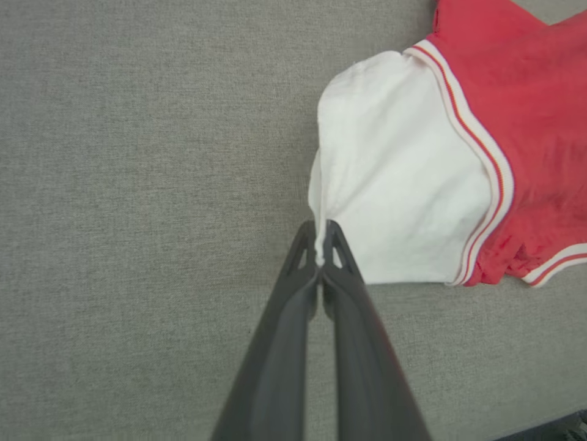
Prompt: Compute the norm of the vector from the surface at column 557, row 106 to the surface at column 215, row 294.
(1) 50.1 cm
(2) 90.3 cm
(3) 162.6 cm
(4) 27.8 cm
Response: 4

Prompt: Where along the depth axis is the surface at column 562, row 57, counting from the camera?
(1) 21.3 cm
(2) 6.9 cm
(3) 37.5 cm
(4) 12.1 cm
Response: 1

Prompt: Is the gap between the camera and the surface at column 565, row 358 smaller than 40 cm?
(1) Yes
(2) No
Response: 1

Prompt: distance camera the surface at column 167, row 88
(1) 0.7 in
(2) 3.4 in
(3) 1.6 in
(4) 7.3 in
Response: 4

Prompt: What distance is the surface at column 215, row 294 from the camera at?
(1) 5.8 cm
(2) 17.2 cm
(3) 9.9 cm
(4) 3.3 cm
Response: 2

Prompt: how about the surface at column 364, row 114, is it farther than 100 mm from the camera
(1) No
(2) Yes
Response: 2

